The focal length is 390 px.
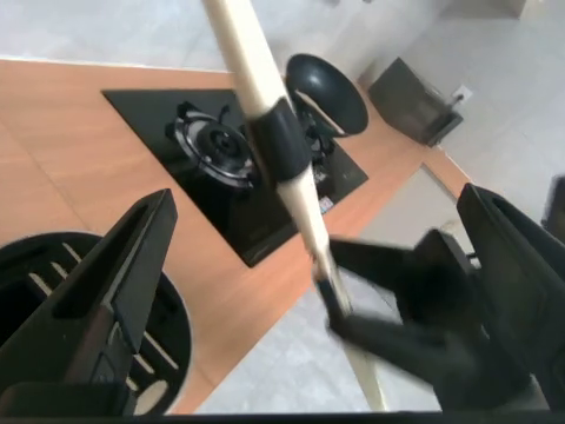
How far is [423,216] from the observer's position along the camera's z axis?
1371 millimetres

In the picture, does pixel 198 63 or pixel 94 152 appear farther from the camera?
pixel 198 63

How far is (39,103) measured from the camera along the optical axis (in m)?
0.548

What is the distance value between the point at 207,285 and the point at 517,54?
1501 millimetres

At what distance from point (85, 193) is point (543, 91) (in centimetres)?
159.0

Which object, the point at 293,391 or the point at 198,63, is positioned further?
the point at 293,391

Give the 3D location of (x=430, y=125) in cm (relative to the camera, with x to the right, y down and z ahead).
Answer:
(57.3, -33.5, 145.4)

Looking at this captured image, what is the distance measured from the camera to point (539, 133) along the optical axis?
4.714 feet

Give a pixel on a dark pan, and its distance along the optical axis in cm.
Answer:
[325, 91], 100.4 cm

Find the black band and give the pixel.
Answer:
(272, 133)

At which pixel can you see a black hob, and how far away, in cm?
(228, 148), 70.2 cm

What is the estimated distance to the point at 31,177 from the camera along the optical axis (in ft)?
1.590

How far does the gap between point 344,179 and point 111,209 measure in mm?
558

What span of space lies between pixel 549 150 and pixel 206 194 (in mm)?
1426

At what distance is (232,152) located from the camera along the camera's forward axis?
2.303 feet

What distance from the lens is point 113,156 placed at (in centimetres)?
57.8

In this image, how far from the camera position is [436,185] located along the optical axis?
137.1cm

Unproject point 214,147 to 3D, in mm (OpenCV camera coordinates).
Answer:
(-117, -113, 676)

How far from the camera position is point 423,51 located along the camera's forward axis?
61.86 inches

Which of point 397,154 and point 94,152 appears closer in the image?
point 94,152
